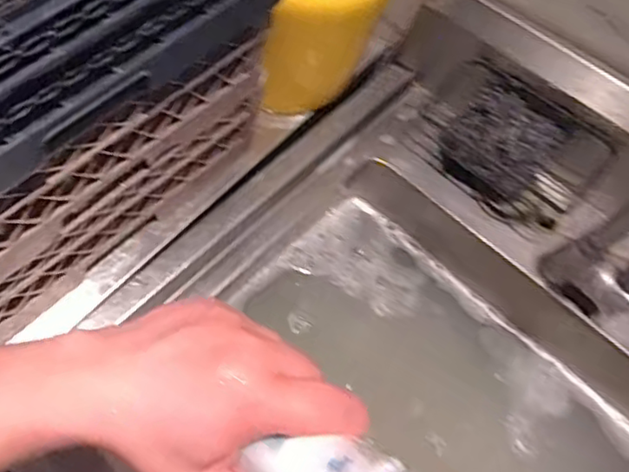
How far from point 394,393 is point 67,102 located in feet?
1.985

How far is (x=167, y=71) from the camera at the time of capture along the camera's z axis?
1.666ft

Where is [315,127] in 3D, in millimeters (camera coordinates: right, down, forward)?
(-4, -154, 877)

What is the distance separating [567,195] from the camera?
2.804 feet

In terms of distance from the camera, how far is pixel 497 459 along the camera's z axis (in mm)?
866

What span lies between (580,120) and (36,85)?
26.89 inches

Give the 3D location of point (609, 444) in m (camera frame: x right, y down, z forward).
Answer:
(0.327, 0.233, 0.897)

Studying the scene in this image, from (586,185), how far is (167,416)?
2.206 ft

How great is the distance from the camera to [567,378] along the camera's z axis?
3.064 feet

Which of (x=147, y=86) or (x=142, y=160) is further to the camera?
(x=142, y=160)

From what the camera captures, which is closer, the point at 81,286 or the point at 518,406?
the point at 81,286

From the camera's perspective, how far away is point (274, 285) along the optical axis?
89.0cm

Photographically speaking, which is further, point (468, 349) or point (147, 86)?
point (468, 349)

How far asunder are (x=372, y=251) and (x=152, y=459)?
635 mm

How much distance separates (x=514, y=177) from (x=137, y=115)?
510 mm

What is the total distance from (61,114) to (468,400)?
25.64 inches

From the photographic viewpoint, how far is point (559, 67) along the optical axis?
2.718 feet

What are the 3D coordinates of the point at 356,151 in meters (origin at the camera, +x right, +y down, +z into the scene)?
(0.049, -0.121, 0.879)

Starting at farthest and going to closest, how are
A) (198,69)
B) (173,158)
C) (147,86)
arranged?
(173,158), (198,69), (147,86)

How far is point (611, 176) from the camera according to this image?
0.838 metres

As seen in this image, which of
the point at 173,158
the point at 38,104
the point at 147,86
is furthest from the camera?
the point at 173,158

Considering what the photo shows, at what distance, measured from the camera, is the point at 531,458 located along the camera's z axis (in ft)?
2.865

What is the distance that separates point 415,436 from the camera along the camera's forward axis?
0.868 m
